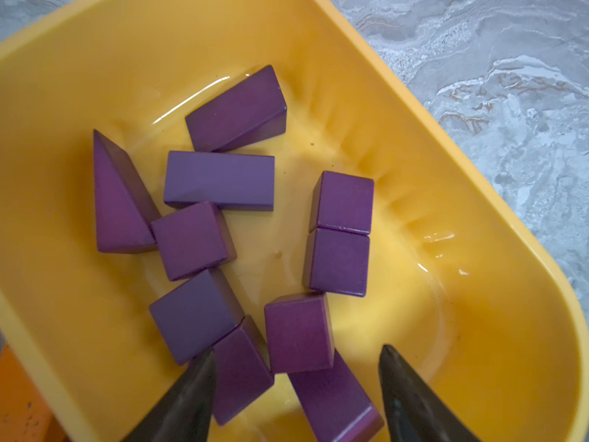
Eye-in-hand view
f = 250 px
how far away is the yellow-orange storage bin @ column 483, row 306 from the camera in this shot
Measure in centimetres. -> 13.1 centimetres
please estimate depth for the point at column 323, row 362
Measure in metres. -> 0.115 metres
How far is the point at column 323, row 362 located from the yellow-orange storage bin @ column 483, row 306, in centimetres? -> 9.1 centimetres
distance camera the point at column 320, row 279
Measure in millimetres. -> 123 millimetres
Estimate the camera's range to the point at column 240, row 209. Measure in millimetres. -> 149 millimetres
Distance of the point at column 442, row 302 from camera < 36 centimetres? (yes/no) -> Yes
